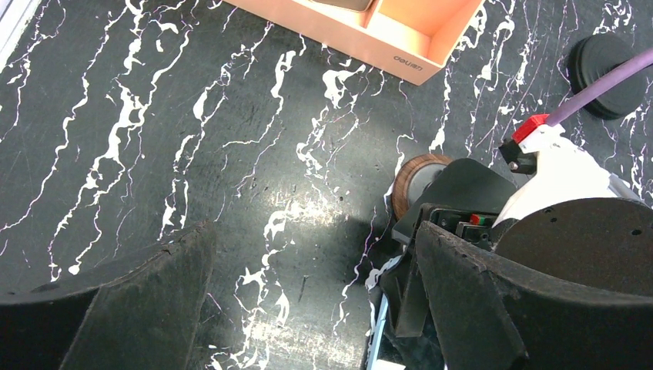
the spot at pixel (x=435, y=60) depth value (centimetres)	33.9
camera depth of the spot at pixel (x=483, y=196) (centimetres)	28.2
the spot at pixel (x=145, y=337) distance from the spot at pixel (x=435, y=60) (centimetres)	34.4
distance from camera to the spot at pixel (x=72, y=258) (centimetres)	26.0
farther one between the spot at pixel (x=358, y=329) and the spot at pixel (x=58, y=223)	spot at pixel (x=358, y=329)
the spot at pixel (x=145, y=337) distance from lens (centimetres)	9.0
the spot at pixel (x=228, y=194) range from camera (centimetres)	29.6
